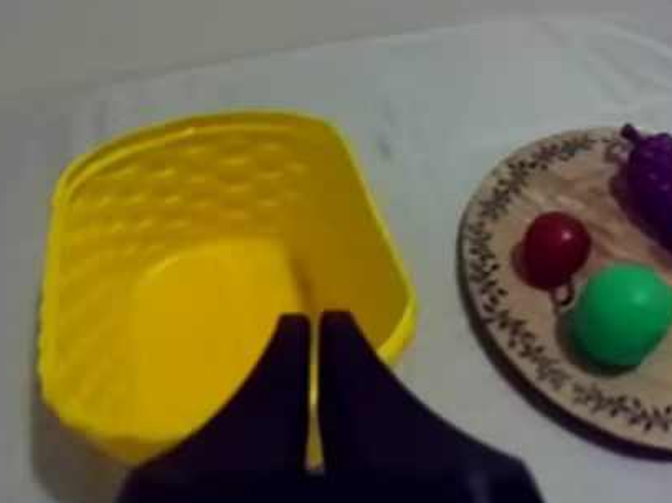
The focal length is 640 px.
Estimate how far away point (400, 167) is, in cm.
55.1
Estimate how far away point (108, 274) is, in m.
0.435
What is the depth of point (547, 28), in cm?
72.1
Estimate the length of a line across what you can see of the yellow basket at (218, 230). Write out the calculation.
Physical span ≈ 19.8 cm
Edges: (40, 335), (372, 205)
Apparent span = sqrt((372 - 40)^2 + (335 - 205)^2) = 357 px
